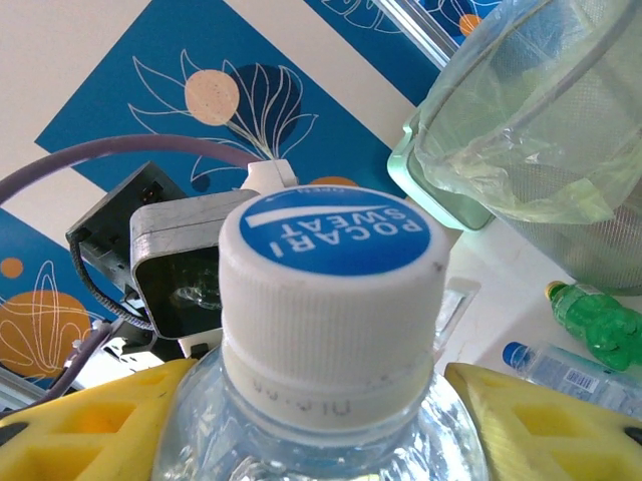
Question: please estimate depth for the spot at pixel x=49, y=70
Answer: 65.9 centimeters

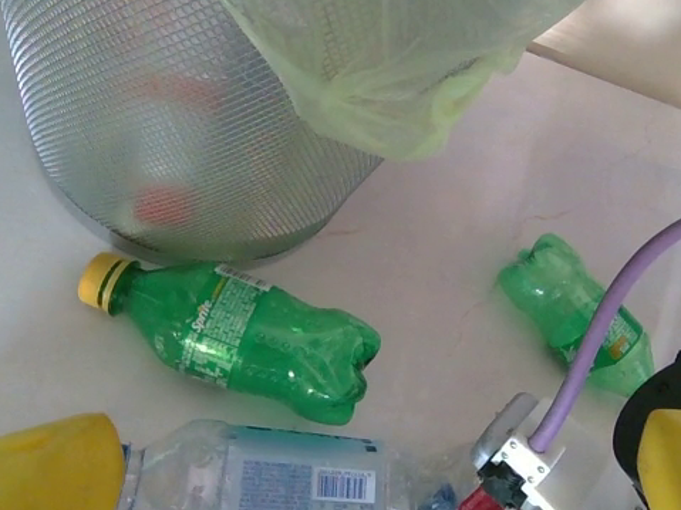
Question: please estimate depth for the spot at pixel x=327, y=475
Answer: 27.3 centimeters

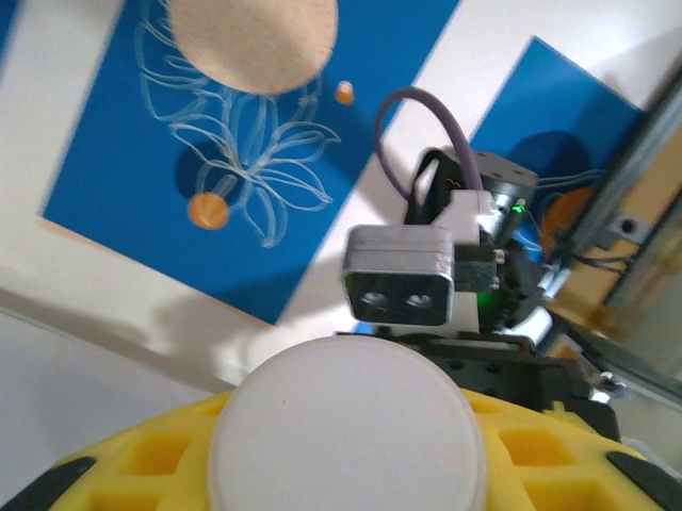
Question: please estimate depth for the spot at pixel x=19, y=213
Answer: 65.0 centimeters

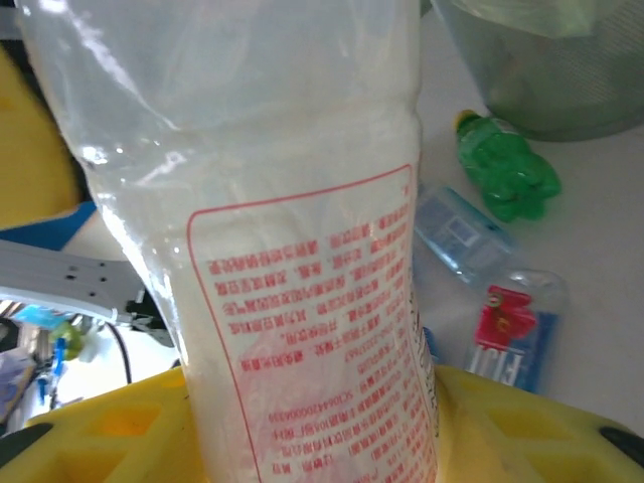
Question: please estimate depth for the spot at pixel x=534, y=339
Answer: 28.2 centimeters

